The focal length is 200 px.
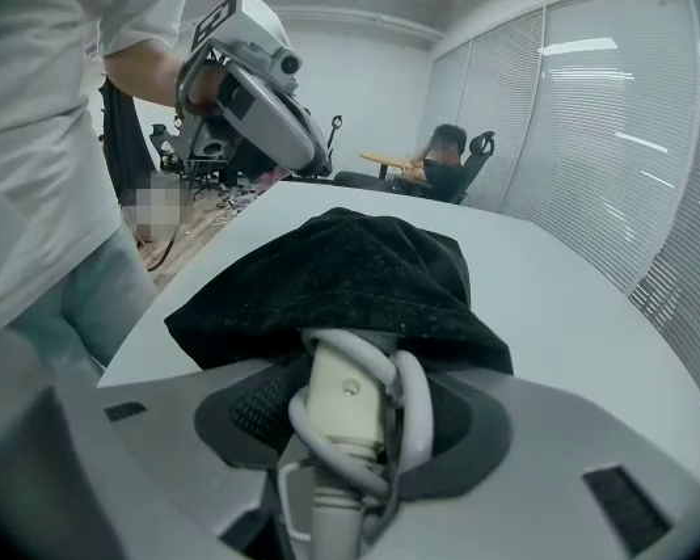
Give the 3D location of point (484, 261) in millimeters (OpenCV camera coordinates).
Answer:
(235, -28, 311)

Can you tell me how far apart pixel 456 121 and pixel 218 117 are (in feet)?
8.56

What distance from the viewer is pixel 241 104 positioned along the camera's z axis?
95 millimetres

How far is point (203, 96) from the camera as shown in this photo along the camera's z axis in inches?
4.01

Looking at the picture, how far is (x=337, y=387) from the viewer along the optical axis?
0.255 ft

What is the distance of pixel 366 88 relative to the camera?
2.28 metres

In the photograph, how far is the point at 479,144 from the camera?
3.250 ft

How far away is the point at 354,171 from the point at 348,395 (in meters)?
3.55

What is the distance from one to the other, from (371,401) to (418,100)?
3.81 meters

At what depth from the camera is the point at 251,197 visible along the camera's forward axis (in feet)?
6.79

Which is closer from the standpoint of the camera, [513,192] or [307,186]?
[307,186]

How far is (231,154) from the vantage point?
15.6 centimetres

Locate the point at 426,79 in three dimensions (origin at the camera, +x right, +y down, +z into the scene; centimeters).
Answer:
(121.9, -311.6, 211.7)

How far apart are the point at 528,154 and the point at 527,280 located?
142.2cm

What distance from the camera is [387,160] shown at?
152.7 centimetres

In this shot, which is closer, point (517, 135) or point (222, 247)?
point (222, 247)

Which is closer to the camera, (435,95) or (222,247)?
(222,247)

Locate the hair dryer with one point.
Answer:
(342,415)
